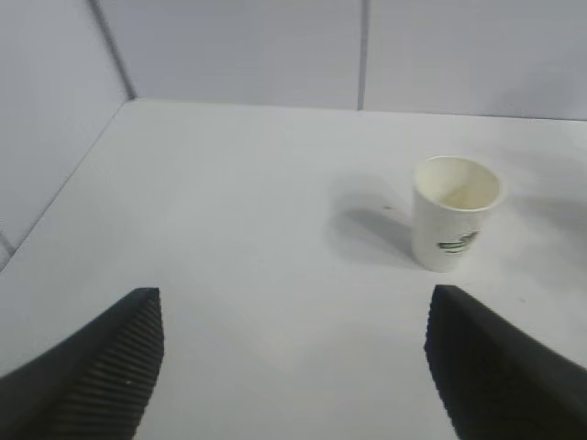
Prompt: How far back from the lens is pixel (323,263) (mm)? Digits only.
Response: 551

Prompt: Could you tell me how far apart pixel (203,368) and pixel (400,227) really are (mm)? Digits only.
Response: 288

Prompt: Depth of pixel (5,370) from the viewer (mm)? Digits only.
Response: 461

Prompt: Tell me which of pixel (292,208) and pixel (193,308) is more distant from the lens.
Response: pixel (292,208)

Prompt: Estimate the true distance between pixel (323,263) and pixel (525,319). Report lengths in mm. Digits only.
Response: 219

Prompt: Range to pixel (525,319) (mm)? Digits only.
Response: 491

